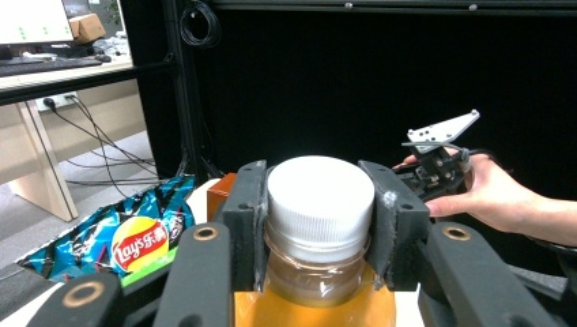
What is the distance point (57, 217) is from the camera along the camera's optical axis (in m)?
1.58

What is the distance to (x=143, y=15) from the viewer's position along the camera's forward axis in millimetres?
1188

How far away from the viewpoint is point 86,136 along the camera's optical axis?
4.938 ft

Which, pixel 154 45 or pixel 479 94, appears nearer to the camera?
pixel 479 94

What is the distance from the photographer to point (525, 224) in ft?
1.03

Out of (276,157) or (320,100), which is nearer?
(320,100)

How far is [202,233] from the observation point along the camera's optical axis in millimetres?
70

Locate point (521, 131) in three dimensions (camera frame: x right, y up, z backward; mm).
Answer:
(764, 102, -951)

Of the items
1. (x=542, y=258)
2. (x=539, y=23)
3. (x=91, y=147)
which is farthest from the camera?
(x=91, y=147)

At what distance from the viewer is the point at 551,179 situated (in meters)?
0.97

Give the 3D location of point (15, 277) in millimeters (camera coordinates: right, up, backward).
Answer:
(-1151, -485, -1242)

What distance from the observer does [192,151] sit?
4.991 ft

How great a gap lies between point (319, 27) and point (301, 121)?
37.9 cm

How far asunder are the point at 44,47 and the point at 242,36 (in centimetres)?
118.5

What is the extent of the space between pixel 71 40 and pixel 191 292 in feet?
6.83

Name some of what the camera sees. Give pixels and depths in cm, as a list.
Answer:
- white cap (320, 192): 8.4 cm

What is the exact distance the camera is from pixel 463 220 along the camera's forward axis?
1.17m

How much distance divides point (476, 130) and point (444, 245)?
1.13 meters
